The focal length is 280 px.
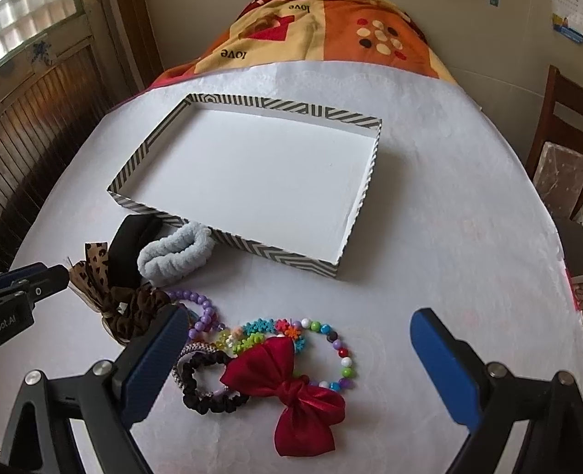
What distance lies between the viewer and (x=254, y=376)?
200 mm

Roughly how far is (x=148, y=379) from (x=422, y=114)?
495 mm

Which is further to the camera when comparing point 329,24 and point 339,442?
point 329,24

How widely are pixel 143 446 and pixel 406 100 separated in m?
0.593

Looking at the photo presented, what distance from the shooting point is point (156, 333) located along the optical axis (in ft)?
0.289

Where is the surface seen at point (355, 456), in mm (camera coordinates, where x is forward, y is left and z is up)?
(177, -52, -184)

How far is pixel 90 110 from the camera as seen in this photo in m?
0.557

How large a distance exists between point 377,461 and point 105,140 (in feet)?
2.173

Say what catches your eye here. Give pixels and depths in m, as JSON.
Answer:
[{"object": "bow", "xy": [296, 394], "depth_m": 0.191}]

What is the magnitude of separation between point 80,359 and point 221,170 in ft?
1.017

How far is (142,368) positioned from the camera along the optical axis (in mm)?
72

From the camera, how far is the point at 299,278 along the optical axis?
0.914ft

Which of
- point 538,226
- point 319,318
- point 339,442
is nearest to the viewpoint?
point 339,442

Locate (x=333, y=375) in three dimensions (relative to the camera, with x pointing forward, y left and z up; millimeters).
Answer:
(221, -36, -121)

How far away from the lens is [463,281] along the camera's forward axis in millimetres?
262

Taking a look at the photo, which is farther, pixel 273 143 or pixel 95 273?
pixel 273 143

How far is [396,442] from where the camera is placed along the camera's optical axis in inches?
7.12

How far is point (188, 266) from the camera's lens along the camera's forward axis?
258 mm
